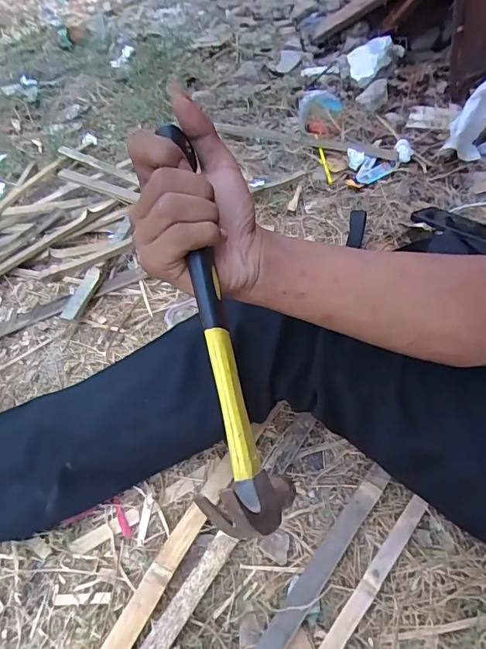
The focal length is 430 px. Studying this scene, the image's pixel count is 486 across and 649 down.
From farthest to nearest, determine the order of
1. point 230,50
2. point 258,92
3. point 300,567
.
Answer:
1. point 230,50
2. point 258,92
3. point 300,567

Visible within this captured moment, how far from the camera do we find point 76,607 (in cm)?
39.6

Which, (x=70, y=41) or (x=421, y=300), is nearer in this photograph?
(x=421, y=300)

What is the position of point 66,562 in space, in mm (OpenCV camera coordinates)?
(-173, 232, 420)

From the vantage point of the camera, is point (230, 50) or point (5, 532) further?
point (230, 50)

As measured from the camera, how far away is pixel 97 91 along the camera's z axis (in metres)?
1.19

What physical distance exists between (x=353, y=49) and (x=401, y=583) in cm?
118.8

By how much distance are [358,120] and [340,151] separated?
0.16m

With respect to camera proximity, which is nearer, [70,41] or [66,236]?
[66,236]

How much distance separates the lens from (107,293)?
26.07 inches

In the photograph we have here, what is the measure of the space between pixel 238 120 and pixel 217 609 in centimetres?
96.6

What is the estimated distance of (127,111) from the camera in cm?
108.2

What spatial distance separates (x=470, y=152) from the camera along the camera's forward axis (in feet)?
2.78

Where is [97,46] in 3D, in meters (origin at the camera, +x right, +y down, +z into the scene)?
(-0.494, -0.948, 1.467)

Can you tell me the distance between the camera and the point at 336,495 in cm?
44.7

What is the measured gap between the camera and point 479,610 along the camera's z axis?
367 mm

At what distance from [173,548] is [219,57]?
1.33 meters

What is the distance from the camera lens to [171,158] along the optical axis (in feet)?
0.88

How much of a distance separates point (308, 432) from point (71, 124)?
3.159ft

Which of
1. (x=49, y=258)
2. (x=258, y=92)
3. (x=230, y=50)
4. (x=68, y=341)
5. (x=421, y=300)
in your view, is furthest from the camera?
(x=230, y=50)

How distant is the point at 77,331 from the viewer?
2.025 feet

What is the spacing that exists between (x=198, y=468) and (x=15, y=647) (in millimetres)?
220

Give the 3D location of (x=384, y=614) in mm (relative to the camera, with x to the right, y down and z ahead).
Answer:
(123, 253, 375)
